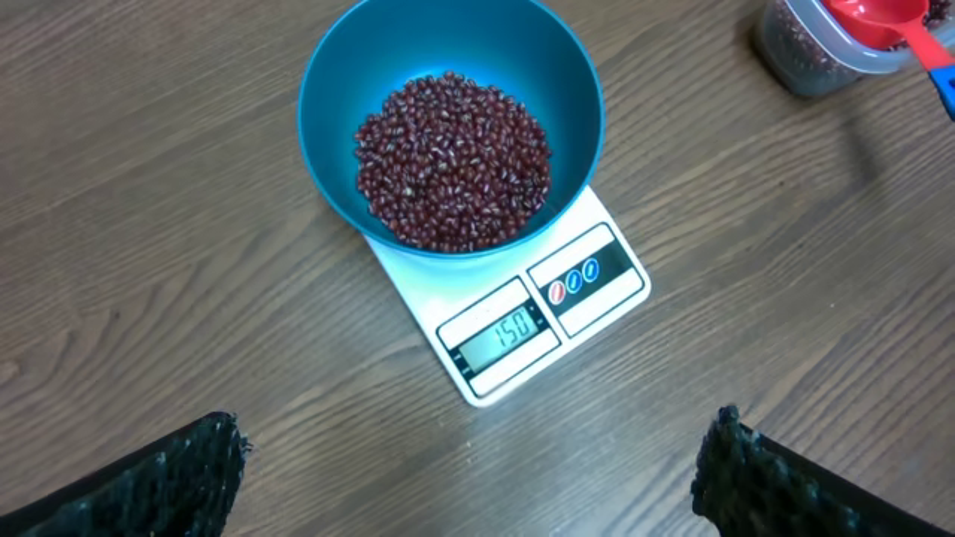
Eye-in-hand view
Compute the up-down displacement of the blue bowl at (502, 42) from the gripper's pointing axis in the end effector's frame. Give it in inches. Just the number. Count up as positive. +2.6
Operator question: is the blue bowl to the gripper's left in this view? No
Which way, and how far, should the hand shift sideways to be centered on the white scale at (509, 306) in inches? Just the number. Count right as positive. +0.8
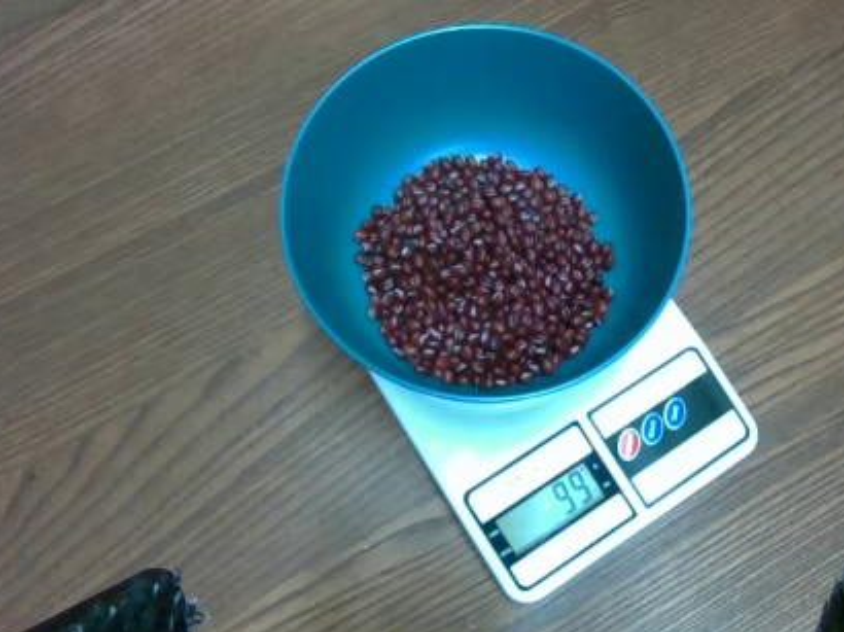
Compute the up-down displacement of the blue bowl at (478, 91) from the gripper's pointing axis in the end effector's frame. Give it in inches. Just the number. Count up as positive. +2.0
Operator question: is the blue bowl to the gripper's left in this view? Yes
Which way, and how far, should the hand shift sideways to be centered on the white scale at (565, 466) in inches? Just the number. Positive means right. +1.0
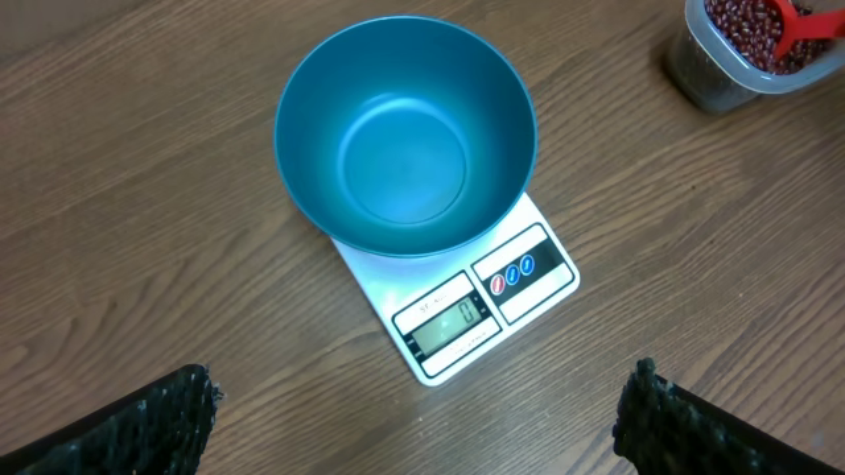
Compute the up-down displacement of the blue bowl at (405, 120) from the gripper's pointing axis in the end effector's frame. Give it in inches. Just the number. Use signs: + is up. +0.2
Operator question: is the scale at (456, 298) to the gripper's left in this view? No
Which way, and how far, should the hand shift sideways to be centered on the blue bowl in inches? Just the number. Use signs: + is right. -0.6
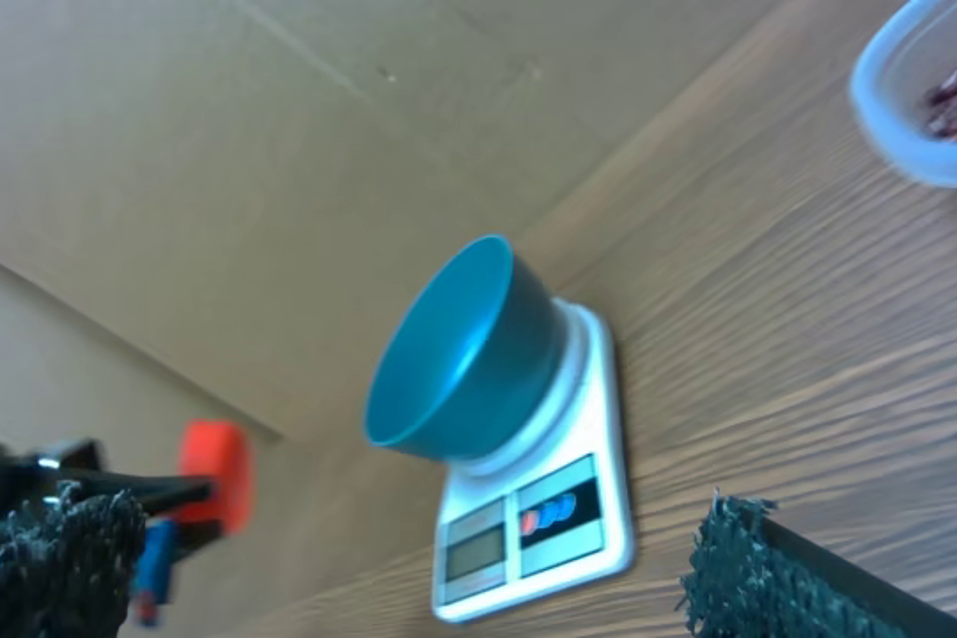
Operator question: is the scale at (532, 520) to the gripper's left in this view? No
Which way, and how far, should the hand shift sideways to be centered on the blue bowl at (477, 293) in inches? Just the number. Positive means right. +1.6
